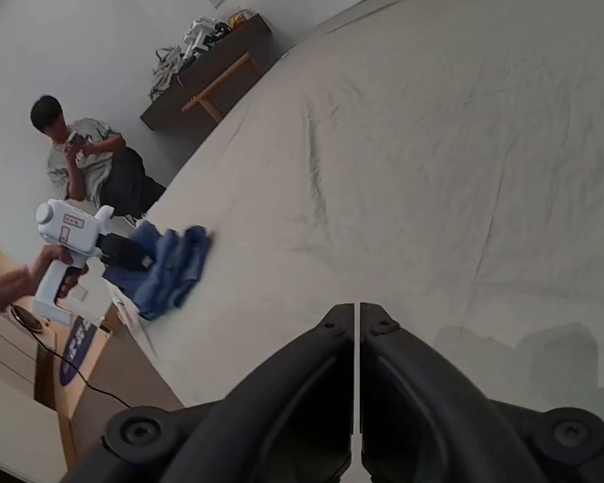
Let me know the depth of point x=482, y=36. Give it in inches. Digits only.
14

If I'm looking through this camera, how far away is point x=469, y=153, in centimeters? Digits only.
26

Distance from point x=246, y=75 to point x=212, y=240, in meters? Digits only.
1.19

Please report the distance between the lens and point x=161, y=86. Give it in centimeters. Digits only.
168

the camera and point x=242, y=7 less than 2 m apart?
yes

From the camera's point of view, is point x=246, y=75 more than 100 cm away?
yes

